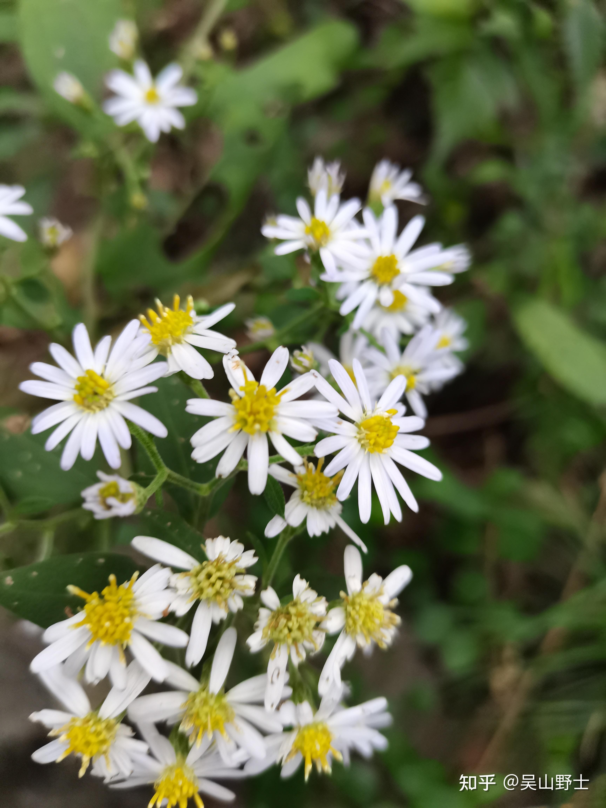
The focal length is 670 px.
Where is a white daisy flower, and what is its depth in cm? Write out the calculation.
Location: (371, 441)
Endpoints: (335, 360), (401, 519)
Span in the image = sqrt((401 - 335)^2 + (519 - 360)^2) = 172 px
Real span ≈ 2.1 cm
Distance from the camera = focal length * real span / span in the image = 670 * 2.1 / 172 = 8.2 cm
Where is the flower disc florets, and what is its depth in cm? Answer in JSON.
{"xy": [109, 612], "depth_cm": 7.4}
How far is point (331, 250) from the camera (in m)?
0.094
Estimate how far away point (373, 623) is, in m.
0.084
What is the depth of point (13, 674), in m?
0.105
